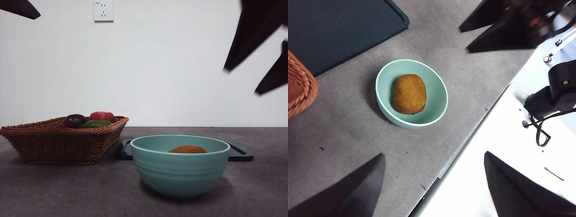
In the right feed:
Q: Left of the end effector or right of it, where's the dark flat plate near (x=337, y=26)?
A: The answer is left.
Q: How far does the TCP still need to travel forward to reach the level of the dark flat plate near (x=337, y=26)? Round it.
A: 12 in forward.
